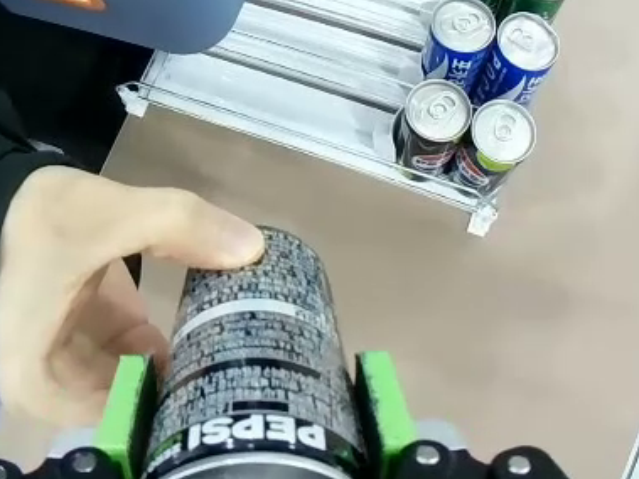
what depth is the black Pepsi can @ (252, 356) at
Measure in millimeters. 132 mm
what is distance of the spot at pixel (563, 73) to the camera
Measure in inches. 23.0 in
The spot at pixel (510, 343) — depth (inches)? 21.4 in
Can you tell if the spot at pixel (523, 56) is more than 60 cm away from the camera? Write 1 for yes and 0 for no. 0
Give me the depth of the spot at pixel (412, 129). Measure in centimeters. 45.9 cm
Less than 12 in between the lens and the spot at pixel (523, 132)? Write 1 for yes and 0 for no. 0
